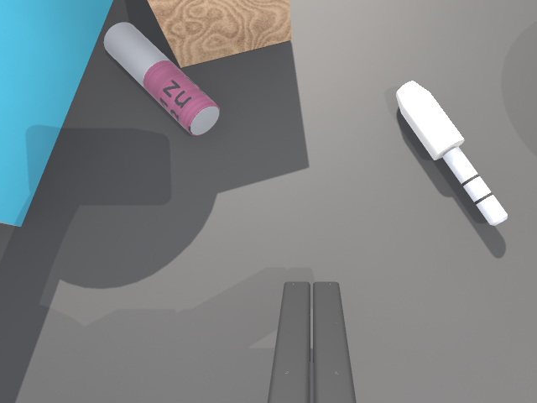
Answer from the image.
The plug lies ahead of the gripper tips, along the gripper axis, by 1 inch.
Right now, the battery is 4 inches from the gripper tips.
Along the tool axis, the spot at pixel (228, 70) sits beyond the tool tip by 2 inches.
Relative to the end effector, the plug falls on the right.
